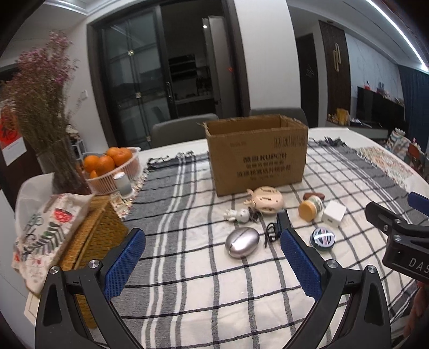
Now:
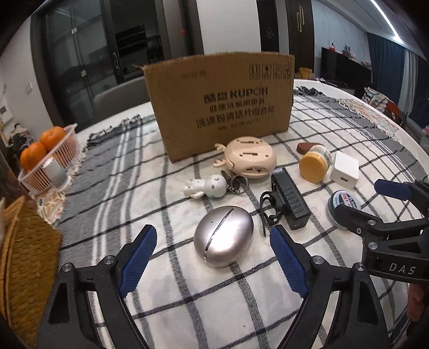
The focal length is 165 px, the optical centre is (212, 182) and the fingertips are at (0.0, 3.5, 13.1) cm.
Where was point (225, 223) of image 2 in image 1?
[243, 235]
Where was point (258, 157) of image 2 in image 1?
[271, 201]
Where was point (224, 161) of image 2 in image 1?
[250, 201]
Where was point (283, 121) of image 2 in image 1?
[297, 175]
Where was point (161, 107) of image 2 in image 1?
[216, 162]
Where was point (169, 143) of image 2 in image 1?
[217, 184]
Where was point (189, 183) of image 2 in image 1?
[227, 211]
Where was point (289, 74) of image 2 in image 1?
[303, 142]
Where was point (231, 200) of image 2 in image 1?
[250, 225]
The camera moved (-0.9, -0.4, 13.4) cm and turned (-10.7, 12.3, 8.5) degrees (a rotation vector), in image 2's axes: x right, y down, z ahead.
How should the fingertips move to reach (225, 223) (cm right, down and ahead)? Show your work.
Match in image 1: (243, 235)
Lens distortion: small
Without the rotation = (243, 235) rotated by (10.7, -12.3, -8.5) degrees = (212, 200)
Shift in y = 200 - 223 = -23 px
Pixels from centre = 200 - 182 = 18 px
Depth = (focal length * move down - pixels from centre * move ahead) / shift = (165 * (-0.4) - 18 * 13.4) / (-23) = (-66 - 241.2) / (-23) = -307.2 / (-23) = 13.4 cm
Right of the camera = (x - centre x) * depth / focal length = (225 - 212) * 13.4 / 165 = 1.1 cm
Down from the camera = (y - centre y) * depth / focal length = (223 - 182) * 13.4 / 165 = 3.3 cm
From the fingertips = (right, down, depth) - fingertips = (1.1, 3.3, 13.4) - (0.0, 3.5, 13.1) = (1.1, -0.2, 0.3) cm
If I closed now, would that point be between the fingertips? yes
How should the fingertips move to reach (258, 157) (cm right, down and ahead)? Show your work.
Match in image 1: (271, 201)
Lens distortion: too large to triangulate
Depth ≈ 19.5 cm
Right of the camera ≈ 5.6 cm
Down from the camera ≈ -3.1 cm
From the fingertips = (right, down, depth) - fingertips = (5.6, -3.1, 19.5) - (0.0, 3.5, 13.1) = (5.6, -6.6, 6.4) cm
If I closed now, would that point be between the fingertips? no
